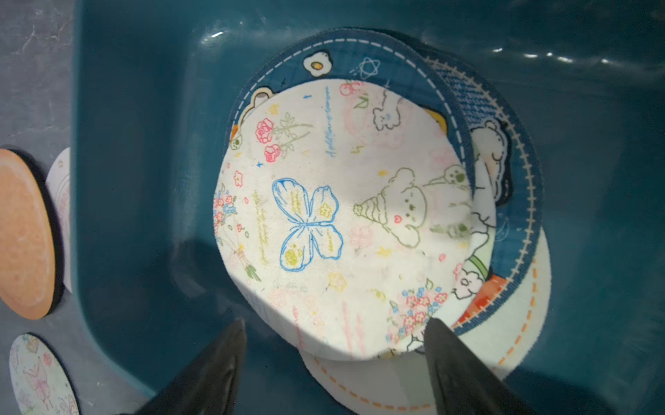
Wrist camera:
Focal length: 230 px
(1) Horizontal alignment with the storage box at x=126, y=179 requires moving which way, left or right?
Solution: left
(2) Robot, how far up or down in your own frame do you need to shift to line up with the butterfly coaster at x=323, y=215? Give it in centimetres. Digits only. Count up as positive.
Solution: 1.2
(3) how much to nudge the hand left or right for the butterfly coaster at x=323, y=215
Give it in centimetres. Digits only. Positive means left.
Solution: 0.7
(4) Looking down the gripper's axis, how far ahead of the tips is the storage box at x=126, y=179? Give it in centimetres. Digits only.
Solution: 9.1
(5) How far ahead of the fingertips, along the approach axis, is the butterfly coaster at x=323, y=215? Give it in centimetres. Digits only.
Solution: 7.3
